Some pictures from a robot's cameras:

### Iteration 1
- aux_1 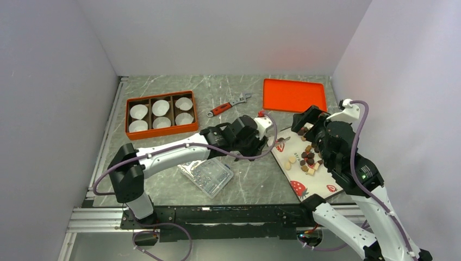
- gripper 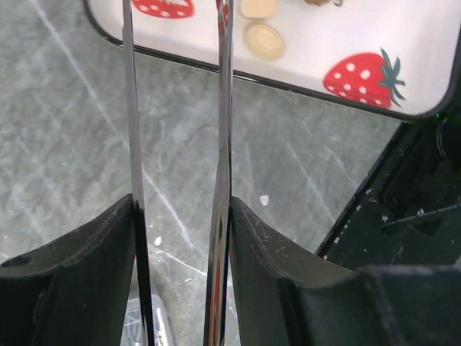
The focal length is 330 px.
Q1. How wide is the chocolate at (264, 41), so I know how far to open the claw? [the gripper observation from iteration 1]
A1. about 3 cm

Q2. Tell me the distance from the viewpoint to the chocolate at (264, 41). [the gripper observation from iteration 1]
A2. about 30 cm


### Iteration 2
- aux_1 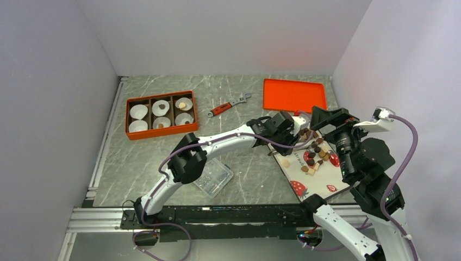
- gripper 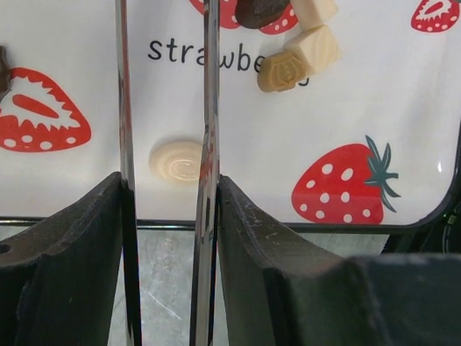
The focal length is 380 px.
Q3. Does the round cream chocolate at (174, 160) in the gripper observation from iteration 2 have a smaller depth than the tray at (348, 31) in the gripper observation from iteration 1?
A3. yes

